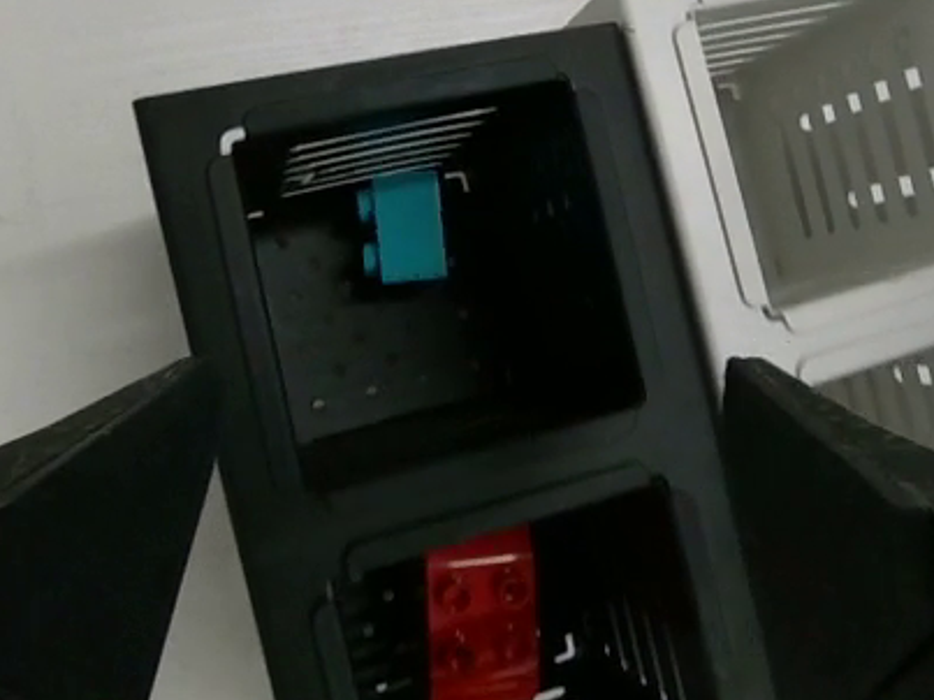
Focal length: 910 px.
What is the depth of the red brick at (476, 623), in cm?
25.9
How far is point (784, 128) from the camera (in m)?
0.313
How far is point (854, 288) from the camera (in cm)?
21.7
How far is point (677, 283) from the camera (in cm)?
20.7
